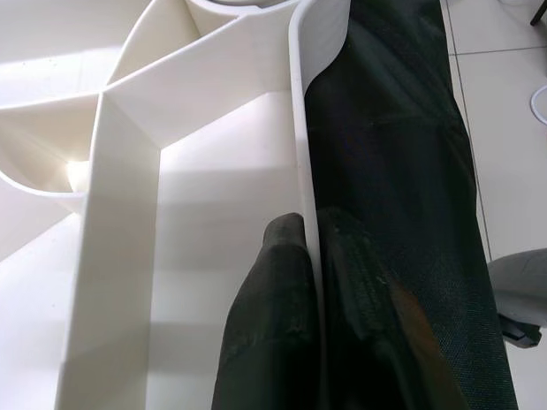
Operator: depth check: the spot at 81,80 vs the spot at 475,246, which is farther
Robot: The spot at 81,80
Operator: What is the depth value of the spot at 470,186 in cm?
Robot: Approx. 12.8 centimetres
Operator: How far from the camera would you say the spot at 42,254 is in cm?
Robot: Approx. 15.7 centimetres
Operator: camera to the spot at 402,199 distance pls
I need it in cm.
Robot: Approx. 12.6 centimetres
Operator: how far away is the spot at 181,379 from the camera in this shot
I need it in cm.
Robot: Approx. 12.1 centimetres
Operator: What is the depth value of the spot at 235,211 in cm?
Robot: Approx. 13.8 centimetres
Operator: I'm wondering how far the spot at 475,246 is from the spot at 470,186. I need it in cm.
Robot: Approx. 2.3 centimetres
